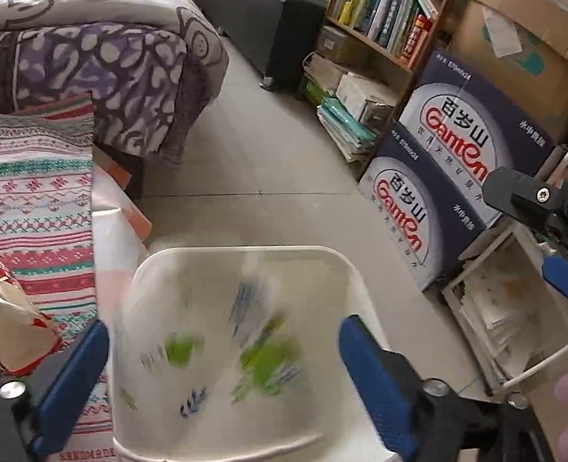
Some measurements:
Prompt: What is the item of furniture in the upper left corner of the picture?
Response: It appears to be a bed covered with patterned bedding.

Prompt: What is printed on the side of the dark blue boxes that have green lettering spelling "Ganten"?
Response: The "Ganten" lettering on the dark blue boxes is red rather than green, and it appears in a white circle with Chinese characters.

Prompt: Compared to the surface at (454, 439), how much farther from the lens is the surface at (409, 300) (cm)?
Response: 67.6 centimeters

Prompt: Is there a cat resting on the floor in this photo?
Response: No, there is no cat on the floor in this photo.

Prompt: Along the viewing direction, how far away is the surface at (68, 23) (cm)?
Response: 36.4 centimeters

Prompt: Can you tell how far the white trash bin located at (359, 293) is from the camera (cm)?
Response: 33.0 centimeters

